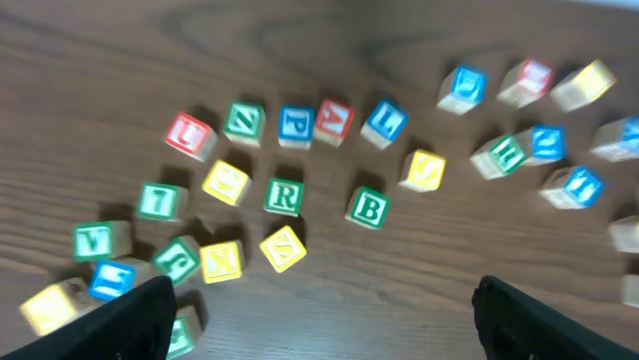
> Teleop here — fingers closer to the yellow cube at pixel x=223, y=255 or the blue-lettered cube at pixel x=386, y=120?
yellow cube
> How far must I push the gripper forward so the fingertips line up with the block at pixel x=227, y=181 in cm?
17.9
> Exercise: find the lateral displacement from the fingertips to the block at pixel x=227, y=181. Use cm. Count right as positive.
-8.1
